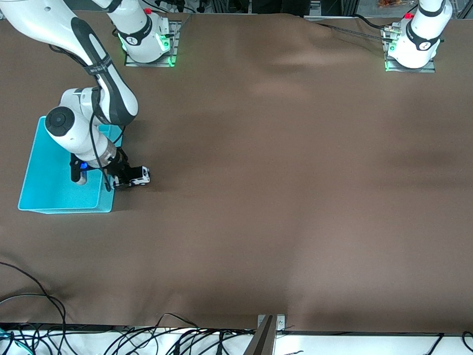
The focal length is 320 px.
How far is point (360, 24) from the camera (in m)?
1.309
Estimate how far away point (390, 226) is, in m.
1.049
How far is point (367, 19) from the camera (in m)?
1.304
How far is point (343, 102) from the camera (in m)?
1.195
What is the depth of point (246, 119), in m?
1.176
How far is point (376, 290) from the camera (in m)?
0.988
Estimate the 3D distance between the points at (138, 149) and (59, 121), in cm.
40.9
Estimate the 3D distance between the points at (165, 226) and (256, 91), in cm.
58.5
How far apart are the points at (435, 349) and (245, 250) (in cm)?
63.0
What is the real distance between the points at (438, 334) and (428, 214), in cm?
36.2
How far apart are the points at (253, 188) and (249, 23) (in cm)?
69.5
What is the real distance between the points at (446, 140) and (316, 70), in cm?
54.0
